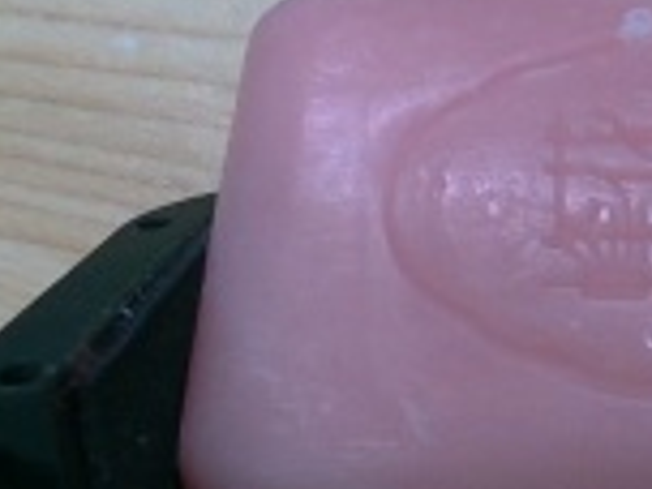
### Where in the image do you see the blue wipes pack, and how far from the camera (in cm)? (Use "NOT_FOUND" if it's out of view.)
NOT_FOUND

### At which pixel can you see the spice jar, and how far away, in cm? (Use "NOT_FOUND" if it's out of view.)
NOT_FOUND

### is there a pink soap bar here
Reply YES or NO.
YES

